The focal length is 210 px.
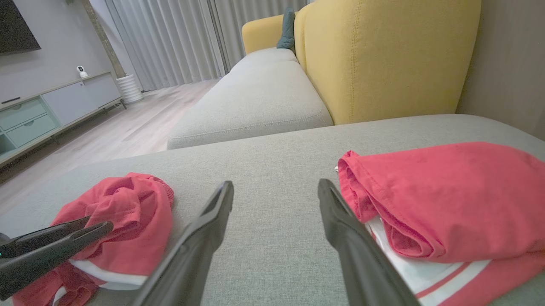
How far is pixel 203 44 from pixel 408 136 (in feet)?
12.605

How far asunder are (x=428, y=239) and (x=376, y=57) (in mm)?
460

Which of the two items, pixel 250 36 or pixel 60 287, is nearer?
pixel 60 287

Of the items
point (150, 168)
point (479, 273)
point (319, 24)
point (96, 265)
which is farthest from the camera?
point (319, 24)

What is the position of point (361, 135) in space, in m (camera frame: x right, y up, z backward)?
(0.169, 0.067, -0.395)

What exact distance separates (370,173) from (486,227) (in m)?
0.107

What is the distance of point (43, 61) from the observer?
6.966 ft

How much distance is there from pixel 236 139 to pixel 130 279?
51.0 centimetres

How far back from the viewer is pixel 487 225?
0.171m

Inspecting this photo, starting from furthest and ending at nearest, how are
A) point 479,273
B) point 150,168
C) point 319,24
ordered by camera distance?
point 319,24
point 150,168
point 479,273

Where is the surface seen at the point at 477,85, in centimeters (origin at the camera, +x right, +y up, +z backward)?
(49.2, 20.4, -47.8)

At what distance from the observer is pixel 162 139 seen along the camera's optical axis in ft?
5.383

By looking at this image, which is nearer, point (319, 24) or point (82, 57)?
point (319, 24)

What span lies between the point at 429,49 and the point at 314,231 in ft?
1.688

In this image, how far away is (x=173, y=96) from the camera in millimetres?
2951

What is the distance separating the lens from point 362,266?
0.214ft

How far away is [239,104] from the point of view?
74.3 cm

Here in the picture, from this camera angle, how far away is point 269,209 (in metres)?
0.269

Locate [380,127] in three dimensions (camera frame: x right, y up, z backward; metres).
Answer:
(0.217, 0.086, -0.416)

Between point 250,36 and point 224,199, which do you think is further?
point 250,36

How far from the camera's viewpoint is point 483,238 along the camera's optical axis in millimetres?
166

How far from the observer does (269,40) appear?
8.166 ft

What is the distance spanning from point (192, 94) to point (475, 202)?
3187 millimetres
